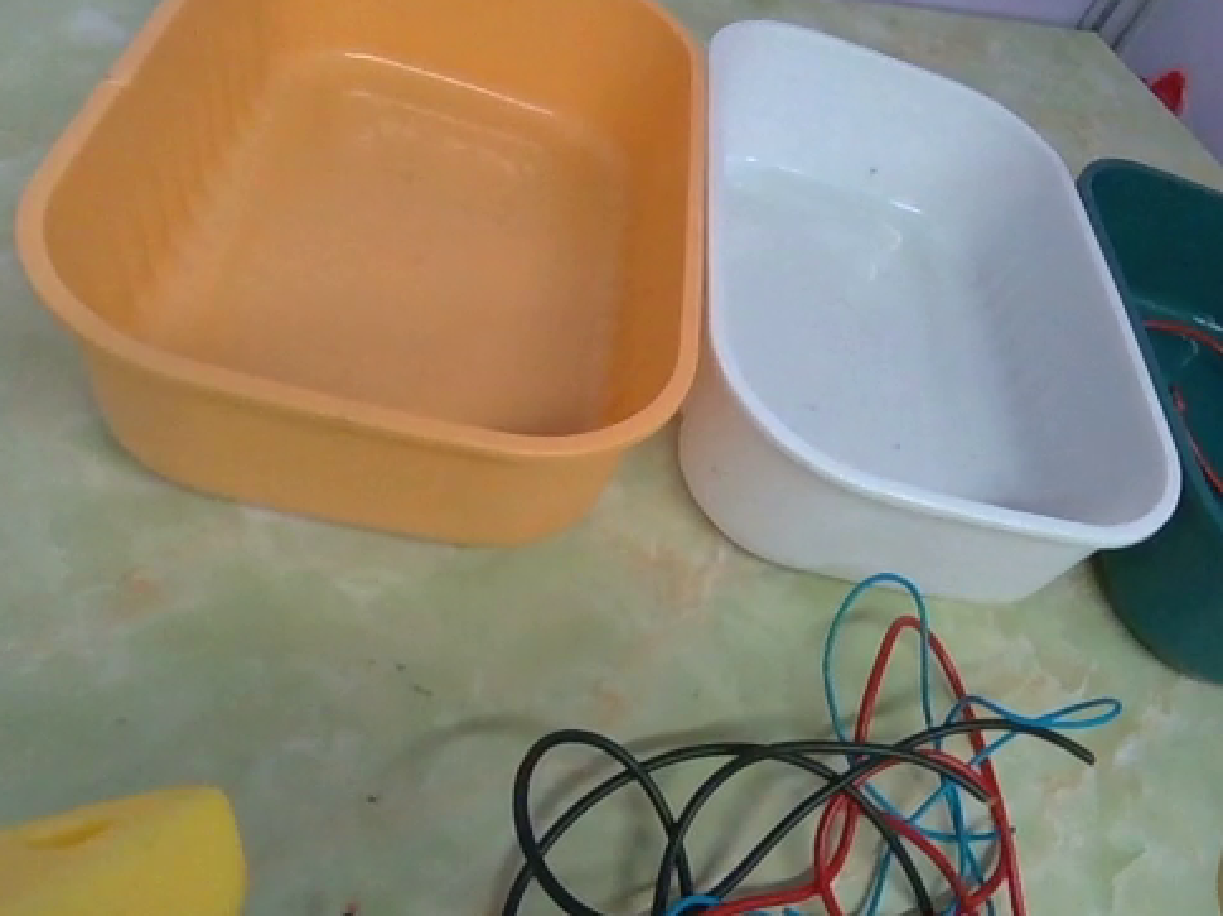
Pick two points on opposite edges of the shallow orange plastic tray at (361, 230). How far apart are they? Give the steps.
Physical size: about 16.3 cm
Edge pixels: (73, 124), (699, 320)
Size in pixels = sqrt((699 - 73)^2 + (320 - 124)^2) = 656 px
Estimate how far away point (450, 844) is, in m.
0.24
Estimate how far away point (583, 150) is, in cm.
40.9
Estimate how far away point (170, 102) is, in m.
0.28
